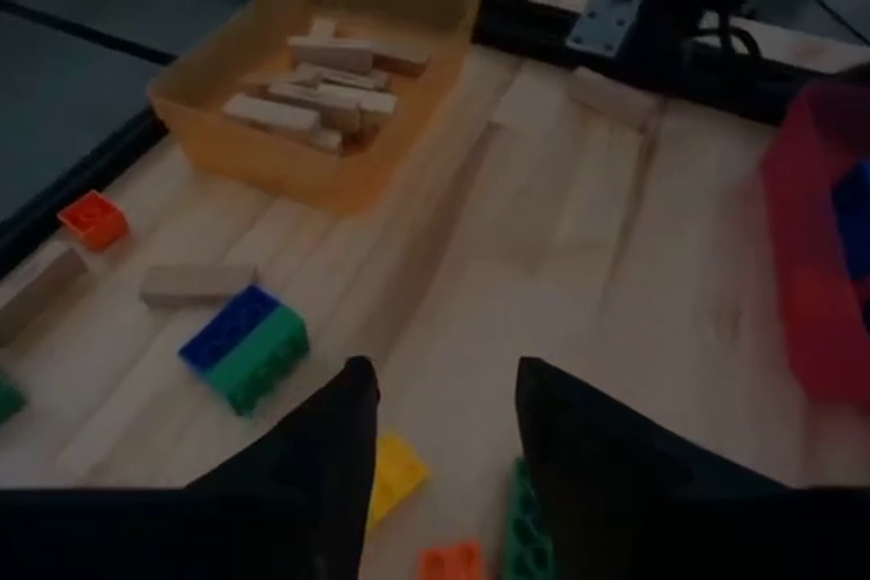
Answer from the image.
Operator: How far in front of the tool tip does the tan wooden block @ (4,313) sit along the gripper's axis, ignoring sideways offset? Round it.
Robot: Approximately 21 centimetres.
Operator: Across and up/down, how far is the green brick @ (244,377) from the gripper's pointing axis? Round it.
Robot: 10 centimetres left; 9 centimetres down.
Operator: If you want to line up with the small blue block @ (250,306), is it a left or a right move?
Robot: Left.
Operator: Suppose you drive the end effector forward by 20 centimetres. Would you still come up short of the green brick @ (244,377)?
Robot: No.
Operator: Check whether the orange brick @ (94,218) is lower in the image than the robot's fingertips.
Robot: No.
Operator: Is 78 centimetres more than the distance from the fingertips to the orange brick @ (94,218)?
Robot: Yes.
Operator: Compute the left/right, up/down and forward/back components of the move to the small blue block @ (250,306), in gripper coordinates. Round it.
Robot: 11 centimetres left; 6 centimetres down; 21 centimetres forward.
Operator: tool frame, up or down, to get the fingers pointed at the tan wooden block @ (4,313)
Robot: Down.
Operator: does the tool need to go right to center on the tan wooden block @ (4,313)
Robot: No.
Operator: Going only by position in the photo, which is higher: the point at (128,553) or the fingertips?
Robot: The fingertips.
